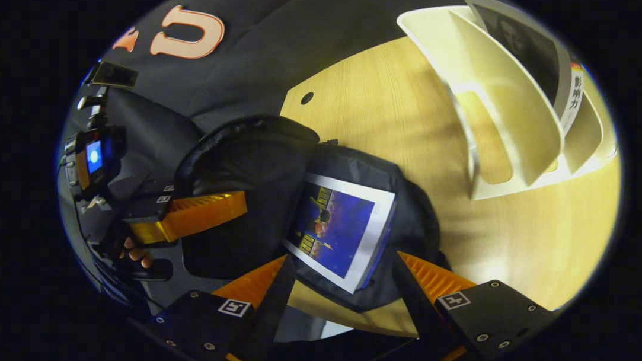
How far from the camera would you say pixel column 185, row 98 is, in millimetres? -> 647
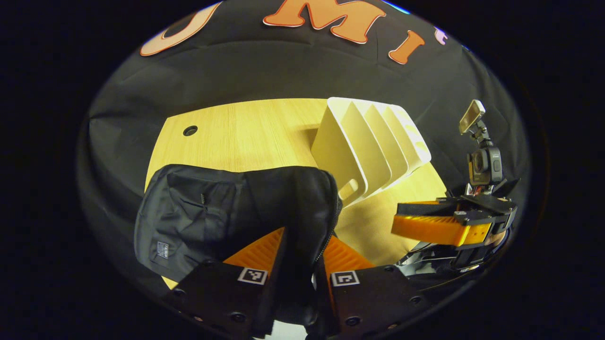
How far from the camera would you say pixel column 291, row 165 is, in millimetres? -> 428
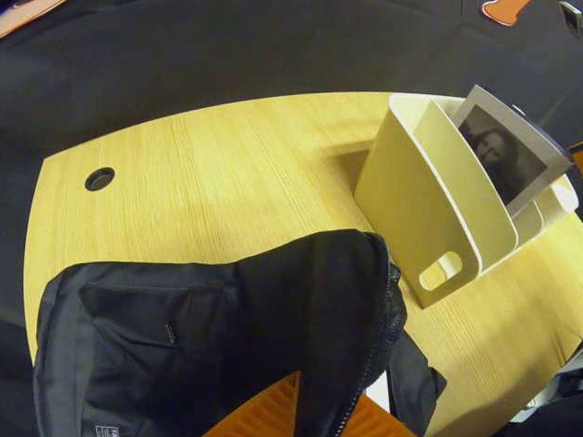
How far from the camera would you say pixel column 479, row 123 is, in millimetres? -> 336
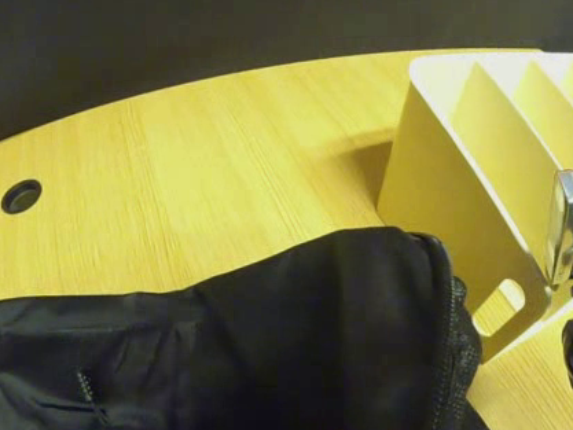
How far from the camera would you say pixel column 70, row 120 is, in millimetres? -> 587
